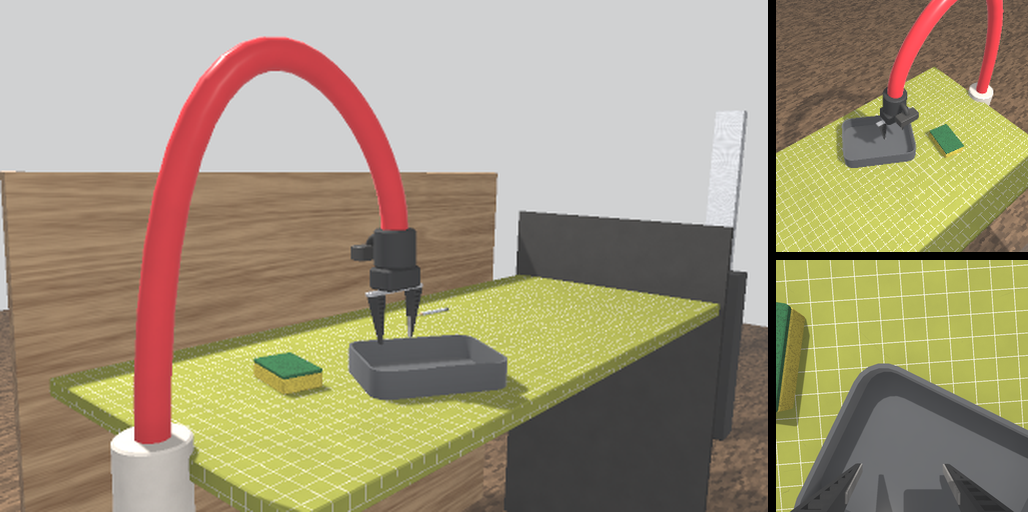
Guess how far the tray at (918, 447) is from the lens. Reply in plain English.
The tray at (918, 447) sits about 17.7 cm away.
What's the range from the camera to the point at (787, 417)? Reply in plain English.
Around 17.8 cm.
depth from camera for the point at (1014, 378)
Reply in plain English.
About 18.1 cm.
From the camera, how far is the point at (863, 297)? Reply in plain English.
Estimated at 17.8 cm.
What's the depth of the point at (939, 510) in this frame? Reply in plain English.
Depth: 17.8 cm.
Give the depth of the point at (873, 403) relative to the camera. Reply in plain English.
17.6 cm or so.
